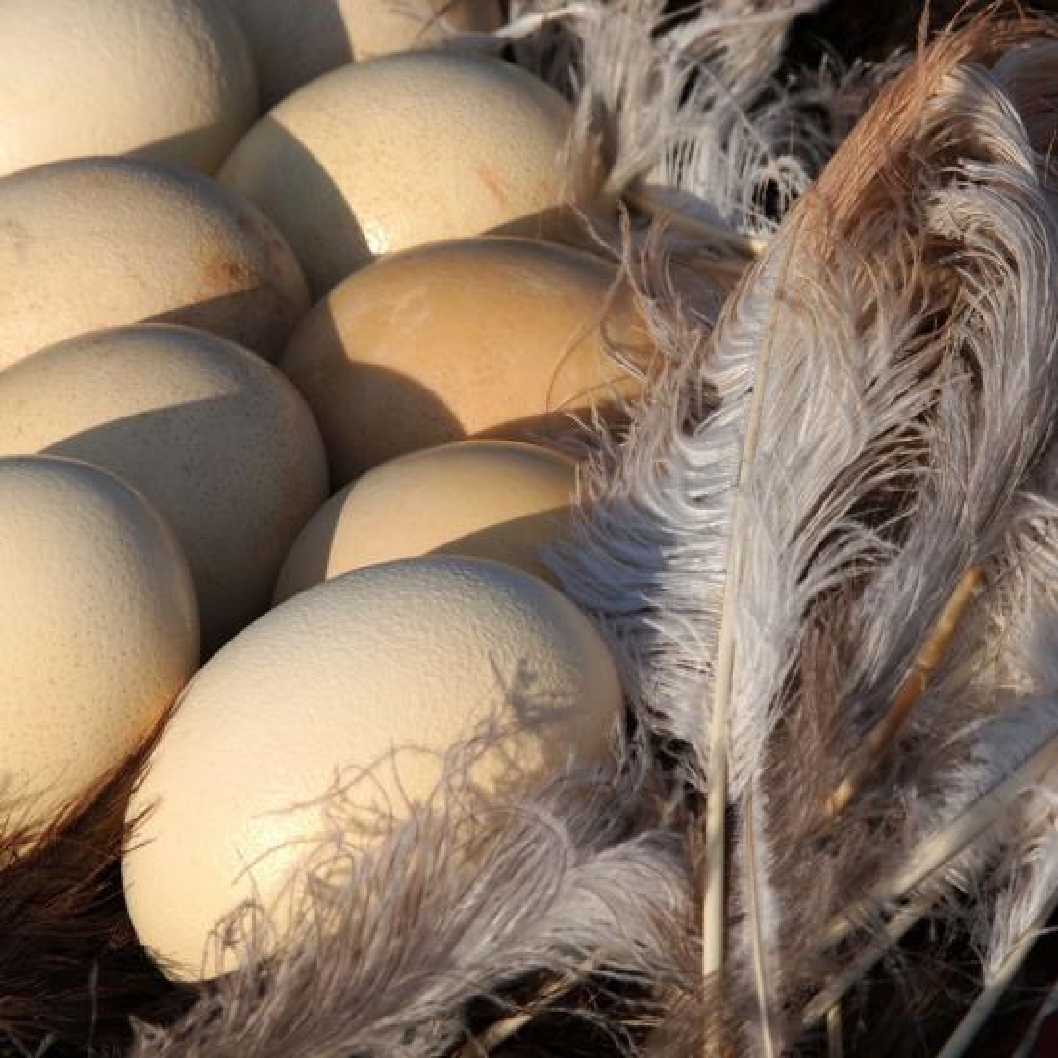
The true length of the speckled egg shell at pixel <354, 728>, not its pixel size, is 14.6 cm.
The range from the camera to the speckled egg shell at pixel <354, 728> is 79.8 cm.
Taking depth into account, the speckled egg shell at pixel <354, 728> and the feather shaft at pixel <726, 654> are 11.5 cm apart.
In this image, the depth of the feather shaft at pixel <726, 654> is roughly 84.0 cm.
